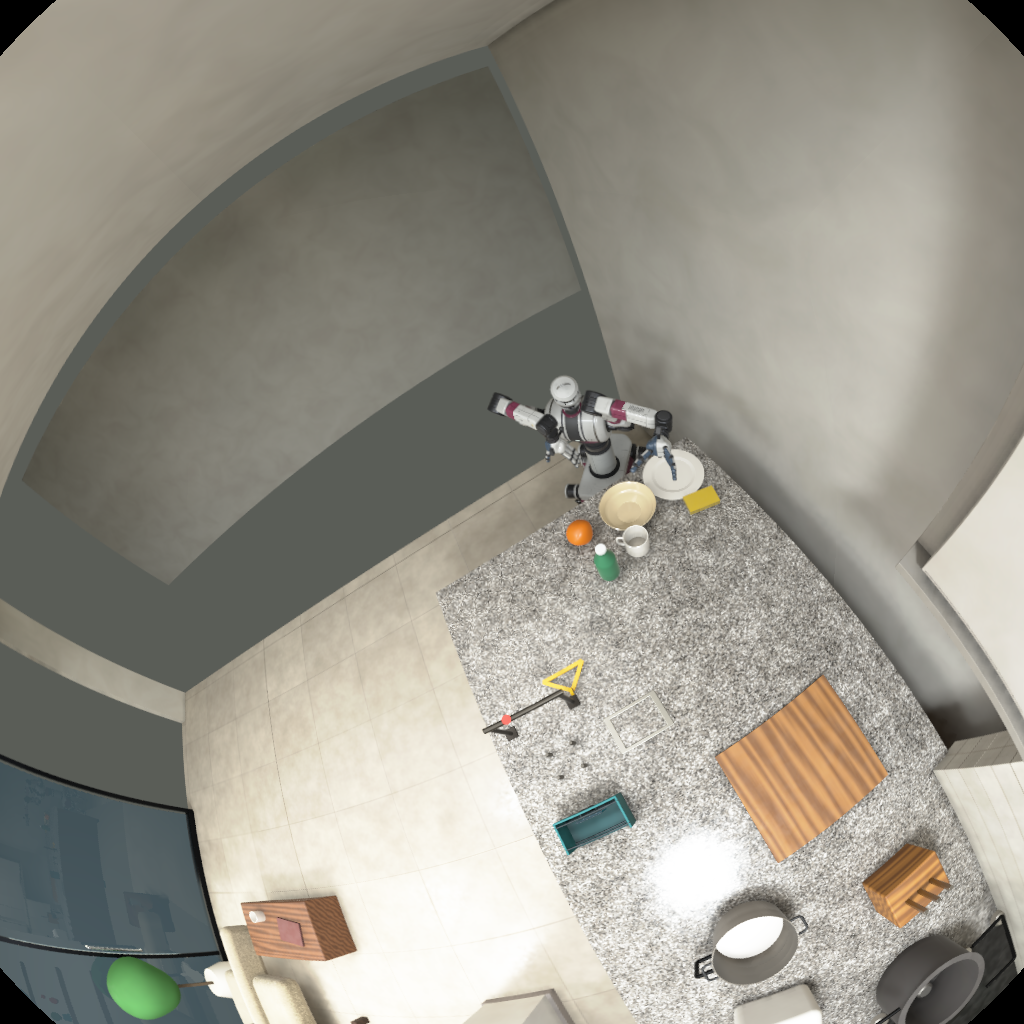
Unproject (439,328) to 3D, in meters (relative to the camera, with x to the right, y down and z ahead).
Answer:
(-0.881, -2.230, 4.635)

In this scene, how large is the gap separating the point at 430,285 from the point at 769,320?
4013 millimetres

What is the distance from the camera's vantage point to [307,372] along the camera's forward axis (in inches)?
169.70

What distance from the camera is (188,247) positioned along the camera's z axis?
2695 mm

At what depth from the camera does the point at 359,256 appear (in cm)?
365.4

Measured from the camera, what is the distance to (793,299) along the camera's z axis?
41.27 inches

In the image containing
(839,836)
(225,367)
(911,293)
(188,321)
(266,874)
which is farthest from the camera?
(225,367)

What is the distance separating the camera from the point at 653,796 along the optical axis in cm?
115.9

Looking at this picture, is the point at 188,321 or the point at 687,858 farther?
the point at 188,321

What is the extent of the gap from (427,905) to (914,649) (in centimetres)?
311.7

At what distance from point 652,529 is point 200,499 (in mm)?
5805

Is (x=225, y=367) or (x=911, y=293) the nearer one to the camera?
(x=911, y=293)

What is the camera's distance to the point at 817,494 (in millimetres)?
1515

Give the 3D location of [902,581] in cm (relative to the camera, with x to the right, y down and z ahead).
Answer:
(158.8, 28.3, 113.1)

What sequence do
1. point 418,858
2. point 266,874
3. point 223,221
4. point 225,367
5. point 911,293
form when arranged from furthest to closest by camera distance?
1. point 225,367
2. point 223,221
3. point 266,874
4. point 418,858
5. point 911,293

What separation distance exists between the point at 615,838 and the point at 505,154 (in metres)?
5.59

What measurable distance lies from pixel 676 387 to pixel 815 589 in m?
1.47

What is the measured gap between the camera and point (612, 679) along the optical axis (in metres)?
1.47

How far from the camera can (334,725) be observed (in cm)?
280.1

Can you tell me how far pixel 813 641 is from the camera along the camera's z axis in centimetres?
121.3

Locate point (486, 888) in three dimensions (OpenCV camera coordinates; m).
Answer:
(-0.156, 2.297, 1.779)

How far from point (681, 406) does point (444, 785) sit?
2.88 meters

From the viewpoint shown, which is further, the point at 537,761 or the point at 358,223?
the point at 358,223
